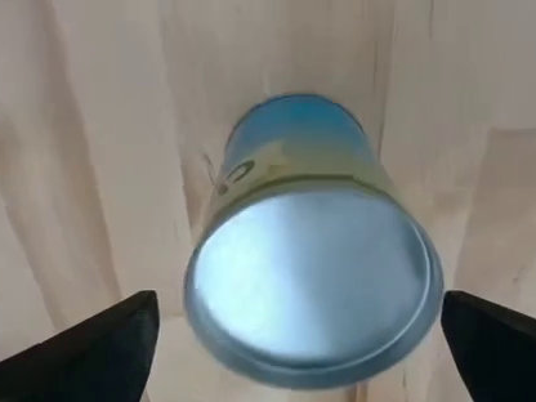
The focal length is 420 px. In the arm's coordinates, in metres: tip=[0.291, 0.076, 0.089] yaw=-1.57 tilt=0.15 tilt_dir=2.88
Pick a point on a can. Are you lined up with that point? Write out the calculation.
Can: pixel (302, 278)
Spot straight below the gripper: (308, 292)
Error right in the picture ≈ -0.002 m
Error up in the picture ≈ 0.004 m
Picture right, in the arm's axes = (cos(yaw), sin(yaw)) = (cos(-1.57), sin(-1.57)) = (0.001, -1.000)
Picture up, in the arm's axes = (-sin(yaw), cos(yaw)) = (1.000, 0.001)
Move = error right · picture right + error up · picture up = -0.002 · (0.001, -1.000) + 0.004 · (1.000, 0.001) = (0.004, 0.002) m
Target = tip + move = (0.291, 0.076) + (0.004, 0.002) = (0.295, 0.078) m
Length of the move = √(0.004² + 0.002²) = 0.004 m
Lined up (within 0.02 m)? 0.004 < 0.02, so yes
